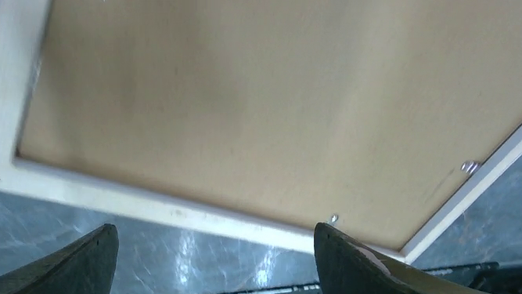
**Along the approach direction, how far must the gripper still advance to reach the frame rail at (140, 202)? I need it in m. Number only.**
0.043

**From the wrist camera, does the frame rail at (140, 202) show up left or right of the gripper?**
left

